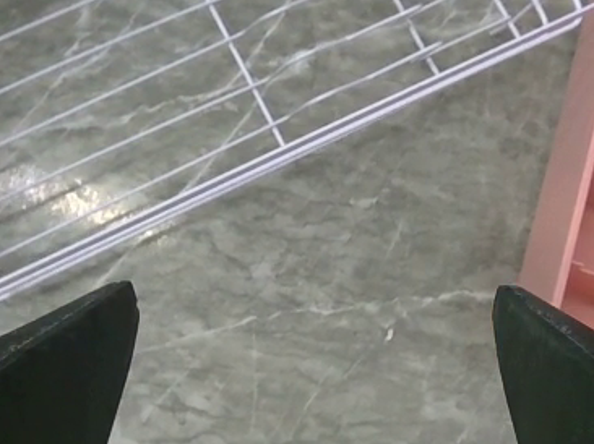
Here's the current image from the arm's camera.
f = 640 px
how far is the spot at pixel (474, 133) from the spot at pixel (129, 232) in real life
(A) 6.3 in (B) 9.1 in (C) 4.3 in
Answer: (B)
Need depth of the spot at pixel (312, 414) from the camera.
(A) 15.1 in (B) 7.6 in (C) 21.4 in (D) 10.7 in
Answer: (A)
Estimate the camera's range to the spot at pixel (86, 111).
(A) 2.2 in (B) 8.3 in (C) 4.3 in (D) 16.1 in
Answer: (D)
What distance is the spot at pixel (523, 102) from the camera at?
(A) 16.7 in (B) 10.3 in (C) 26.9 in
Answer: (A)
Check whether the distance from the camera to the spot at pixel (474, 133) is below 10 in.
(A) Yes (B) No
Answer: (B)
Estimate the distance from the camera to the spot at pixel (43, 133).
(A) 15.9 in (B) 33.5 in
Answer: (A)
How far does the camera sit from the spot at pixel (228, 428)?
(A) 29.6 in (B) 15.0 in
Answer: (B)
